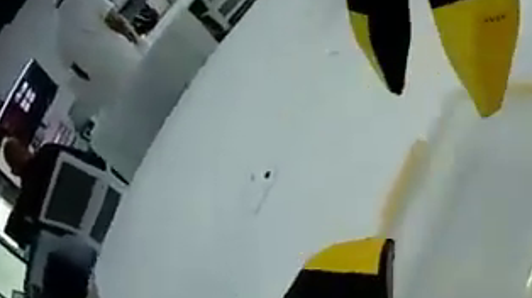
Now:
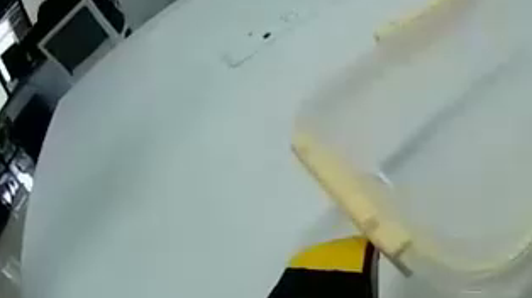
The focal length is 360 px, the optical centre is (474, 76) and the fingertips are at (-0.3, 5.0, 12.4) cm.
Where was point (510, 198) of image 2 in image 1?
[509, 276]
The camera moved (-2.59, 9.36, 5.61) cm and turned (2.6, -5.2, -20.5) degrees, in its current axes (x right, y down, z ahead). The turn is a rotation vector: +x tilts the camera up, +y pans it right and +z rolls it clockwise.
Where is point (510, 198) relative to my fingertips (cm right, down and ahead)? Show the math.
In image 1: (509, 276)
Lens distortion: too large to triangulate
Depth by eye ≈ 15.0 cm
Right of the camera ≈ 1.6 cm
Down from the camera ≈ 5.4 cm
Offset = (right, down, depth) - fingertips = (1.6, 5.4, 15.0) - (-0.3, 5.0, 12.4) = (1.9, 0.4, 2.6) cm
If I closed now, would that point be between the fingertips? no
